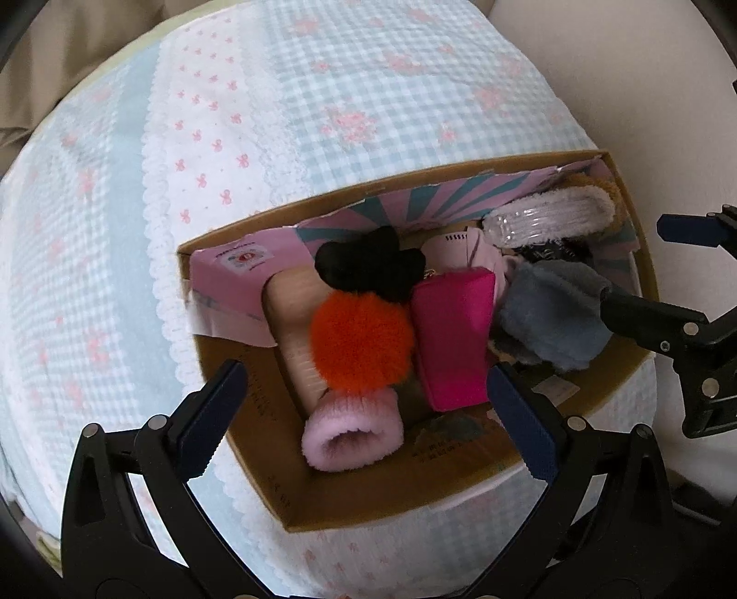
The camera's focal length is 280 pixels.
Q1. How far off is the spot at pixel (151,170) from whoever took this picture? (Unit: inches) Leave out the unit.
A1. 7.7

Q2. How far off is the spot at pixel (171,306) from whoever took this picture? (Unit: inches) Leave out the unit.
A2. 8.0

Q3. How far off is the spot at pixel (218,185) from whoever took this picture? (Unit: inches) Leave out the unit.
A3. 7.4

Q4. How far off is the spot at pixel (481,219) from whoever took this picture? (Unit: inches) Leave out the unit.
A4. 7.6

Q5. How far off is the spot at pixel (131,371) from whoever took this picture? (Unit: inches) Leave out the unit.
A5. 7.6

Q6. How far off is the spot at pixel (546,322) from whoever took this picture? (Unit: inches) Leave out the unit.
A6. 5.9

